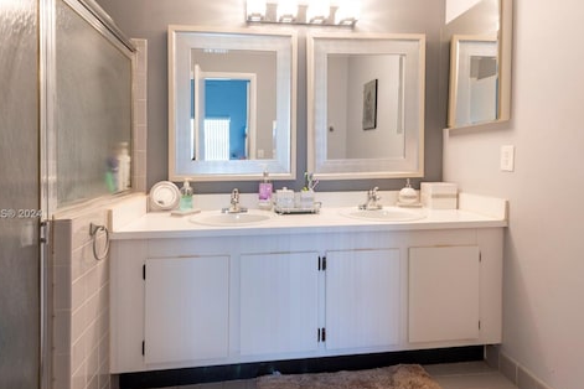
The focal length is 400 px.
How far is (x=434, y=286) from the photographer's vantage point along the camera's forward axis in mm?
1925

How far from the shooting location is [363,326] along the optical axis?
187cm

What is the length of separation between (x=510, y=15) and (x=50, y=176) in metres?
2.02

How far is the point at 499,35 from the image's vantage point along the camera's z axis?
1937 millimetres

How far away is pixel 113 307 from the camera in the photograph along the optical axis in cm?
166

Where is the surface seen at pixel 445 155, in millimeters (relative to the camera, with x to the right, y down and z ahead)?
(931, -232, 2492)

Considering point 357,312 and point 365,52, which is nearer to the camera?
point 357,312

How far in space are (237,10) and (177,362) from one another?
1.85m

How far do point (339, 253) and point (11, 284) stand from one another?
1.25 metres

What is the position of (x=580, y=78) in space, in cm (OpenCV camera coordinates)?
(106, -42, 154)

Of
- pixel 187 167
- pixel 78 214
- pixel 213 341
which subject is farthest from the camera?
pixel 187 167

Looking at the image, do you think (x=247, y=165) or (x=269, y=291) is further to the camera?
(x=247, y=165)

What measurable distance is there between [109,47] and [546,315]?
2234 millimetres

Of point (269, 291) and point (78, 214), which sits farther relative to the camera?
point (269, 291)

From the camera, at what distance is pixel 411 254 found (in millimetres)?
1901

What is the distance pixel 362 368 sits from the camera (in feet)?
6.72

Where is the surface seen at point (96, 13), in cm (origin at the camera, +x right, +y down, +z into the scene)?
(-78, -72, 162)

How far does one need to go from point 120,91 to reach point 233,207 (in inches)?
31.8

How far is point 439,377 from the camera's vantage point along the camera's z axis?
1.99 meters

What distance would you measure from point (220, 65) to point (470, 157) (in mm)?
1463

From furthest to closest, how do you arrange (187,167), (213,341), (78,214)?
(187,167) > (213,341) > (78,214)

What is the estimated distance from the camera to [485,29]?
204cm

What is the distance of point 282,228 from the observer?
1769 mm
